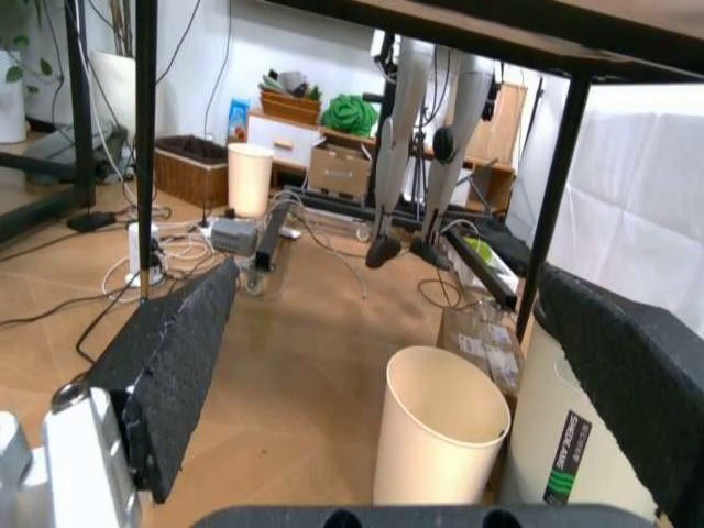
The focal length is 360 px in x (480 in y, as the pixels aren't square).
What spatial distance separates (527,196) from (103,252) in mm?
2248

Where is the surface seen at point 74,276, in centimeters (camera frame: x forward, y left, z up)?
(117.9, 92.1, -2.6)

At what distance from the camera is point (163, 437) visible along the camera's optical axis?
0.079 m

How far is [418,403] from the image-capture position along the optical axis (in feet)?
2.473

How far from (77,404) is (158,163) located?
2.197 metres

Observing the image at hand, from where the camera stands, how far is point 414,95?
1.113 meters

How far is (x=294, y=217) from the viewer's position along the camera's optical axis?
2070 millimetres

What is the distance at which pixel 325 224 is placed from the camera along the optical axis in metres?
2.104

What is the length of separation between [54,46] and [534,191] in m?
3.155

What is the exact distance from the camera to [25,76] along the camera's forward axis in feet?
7.689

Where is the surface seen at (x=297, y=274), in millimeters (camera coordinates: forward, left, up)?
(1537, 222, -27)

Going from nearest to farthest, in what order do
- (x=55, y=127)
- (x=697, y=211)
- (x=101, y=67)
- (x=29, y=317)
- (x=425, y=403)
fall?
(x=425, y=403)
(x=29, y=317)
(x=697, y=211)
(x=101, y=67)
(x=55, y=127)

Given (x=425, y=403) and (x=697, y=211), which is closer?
(x=425, y=403)

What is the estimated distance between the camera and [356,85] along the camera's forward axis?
2470mm

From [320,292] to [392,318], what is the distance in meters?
0.298

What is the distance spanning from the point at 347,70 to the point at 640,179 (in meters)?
1.738

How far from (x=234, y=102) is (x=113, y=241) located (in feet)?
3.826

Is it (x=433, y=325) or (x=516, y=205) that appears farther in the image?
(x=516, y=205)

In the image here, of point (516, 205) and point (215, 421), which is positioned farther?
point (516, 205)

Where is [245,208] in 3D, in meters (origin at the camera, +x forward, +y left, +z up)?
(1.890, 0.549, 0.230)

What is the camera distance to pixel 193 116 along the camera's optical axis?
2501 millimetres

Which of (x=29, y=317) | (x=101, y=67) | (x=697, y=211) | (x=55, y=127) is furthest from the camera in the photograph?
(x=55, y=127)

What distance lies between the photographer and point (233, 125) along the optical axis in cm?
235.3
